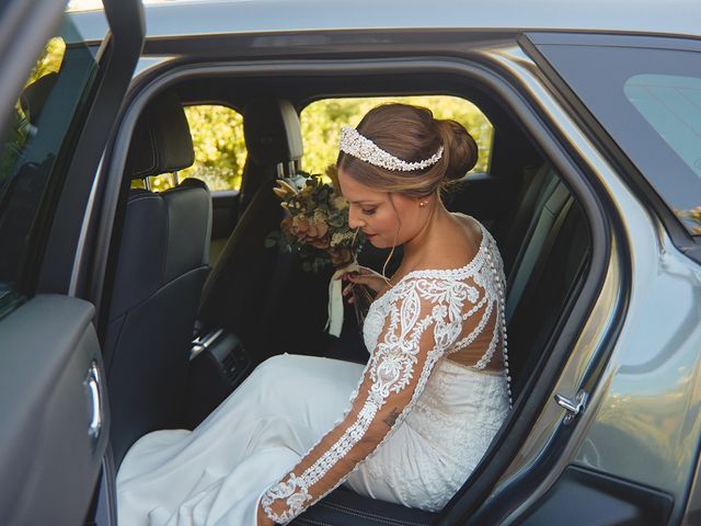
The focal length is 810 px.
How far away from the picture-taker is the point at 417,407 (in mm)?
1993

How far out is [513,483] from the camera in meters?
1.50

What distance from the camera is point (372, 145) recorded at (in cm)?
181

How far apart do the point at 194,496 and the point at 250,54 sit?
1.08m

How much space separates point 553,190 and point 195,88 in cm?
151

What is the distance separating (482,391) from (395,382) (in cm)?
36

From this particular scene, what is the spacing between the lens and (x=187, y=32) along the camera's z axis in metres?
1.58

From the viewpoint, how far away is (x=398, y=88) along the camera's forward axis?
3229 millimetres

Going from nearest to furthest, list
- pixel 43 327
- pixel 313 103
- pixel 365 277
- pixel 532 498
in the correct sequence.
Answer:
1. pixel 43 327
2. pixel 532 498
3. pixel 365 277
4. pixel 313 103

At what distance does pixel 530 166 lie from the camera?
3.76 m

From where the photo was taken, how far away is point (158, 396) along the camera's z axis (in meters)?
2.33

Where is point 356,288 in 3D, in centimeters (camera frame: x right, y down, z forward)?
(2, 8, 247)

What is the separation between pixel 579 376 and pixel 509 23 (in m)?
0.66

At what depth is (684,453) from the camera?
1.37 metres

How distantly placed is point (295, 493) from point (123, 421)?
594mm

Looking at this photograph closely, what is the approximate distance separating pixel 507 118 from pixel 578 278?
78.3 inches

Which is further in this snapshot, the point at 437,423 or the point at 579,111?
the point at 437,423

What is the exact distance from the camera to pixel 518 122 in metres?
1.52

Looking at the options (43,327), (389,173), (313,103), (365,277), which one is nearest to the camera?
(43,327)

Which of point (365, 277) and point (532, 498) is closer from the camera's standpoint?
point (532, 498)

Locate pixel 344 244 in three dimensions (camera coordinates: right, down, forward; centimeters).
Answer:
(-2, -5, 231)

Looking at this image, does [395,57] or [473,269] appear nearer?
[395,57]

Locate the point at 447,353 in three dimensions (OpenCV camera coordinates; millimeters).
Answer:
(227, 211, 1896)
